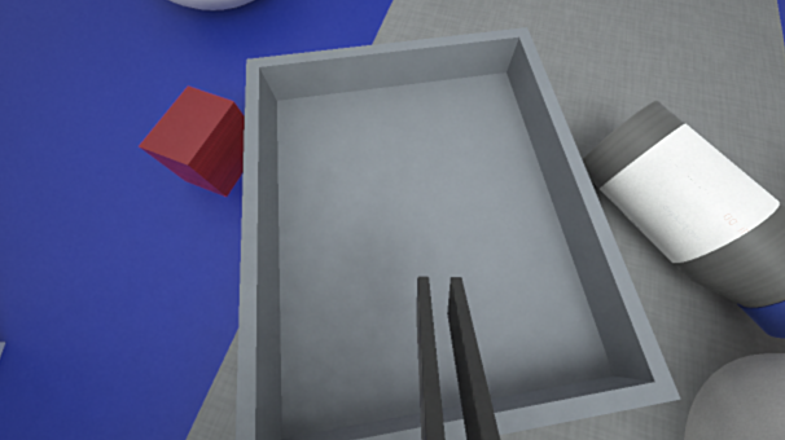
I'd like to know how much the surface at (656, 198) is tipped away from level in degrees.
63°
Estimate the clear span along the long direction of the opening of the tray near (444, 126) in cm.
16 cm
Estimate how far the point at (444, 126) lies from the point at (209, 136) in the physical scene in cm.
11 cm
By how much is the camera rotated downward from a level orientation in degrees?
70°
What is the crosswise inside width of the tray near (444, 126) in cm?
13 cm
